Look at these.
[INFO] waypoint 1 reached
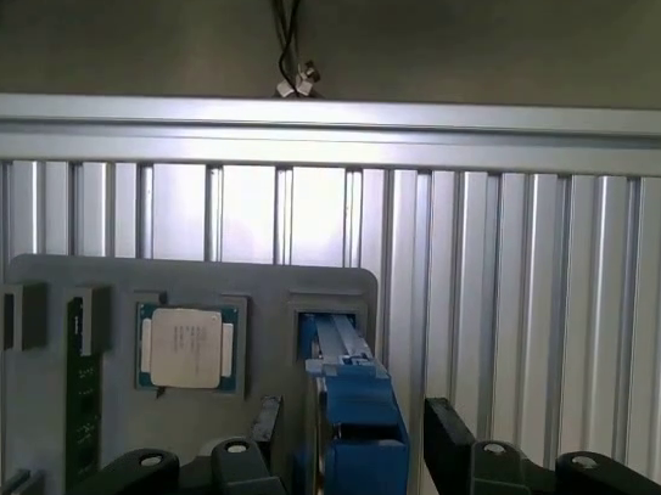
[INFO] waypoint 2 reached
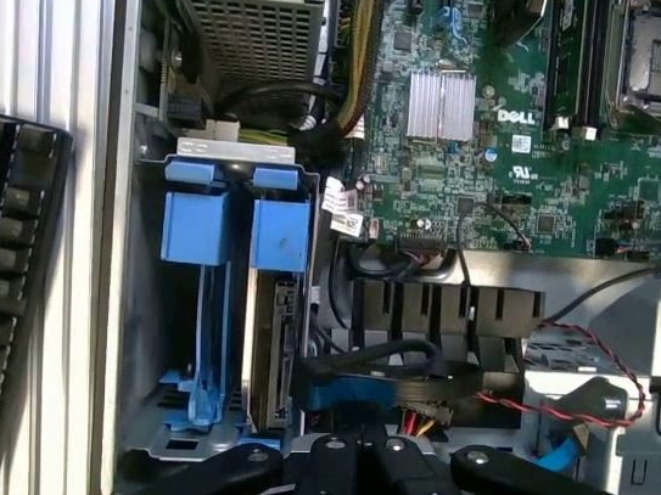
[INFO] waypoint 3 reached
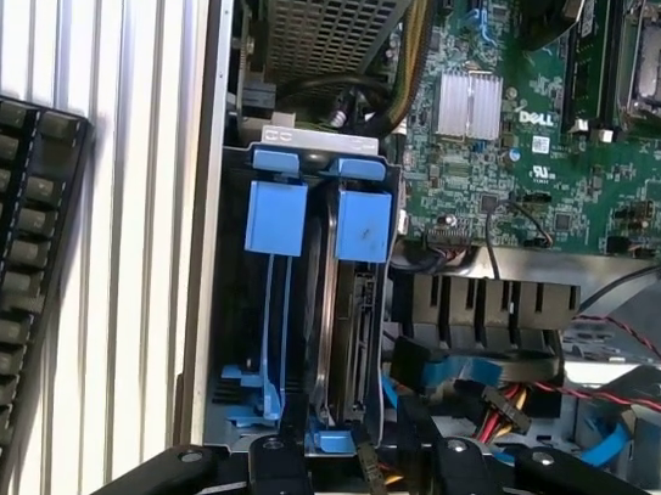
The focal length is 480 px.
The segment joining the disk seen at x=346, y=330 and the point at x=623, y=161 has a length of 287mm.
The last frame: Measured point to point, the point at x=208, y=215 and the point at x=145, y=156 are 190mm apart.
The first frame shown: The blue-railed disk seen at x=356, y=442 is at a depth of 112mm.
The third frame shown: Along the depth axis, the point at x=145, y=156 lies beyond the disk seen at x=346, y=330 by 132mm.
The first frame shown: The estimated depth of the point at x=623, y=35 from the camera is 1098mm.
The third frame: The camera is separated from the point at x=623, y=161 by 360mm.
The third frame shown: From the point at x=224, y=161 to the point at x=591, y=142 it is 293mm.
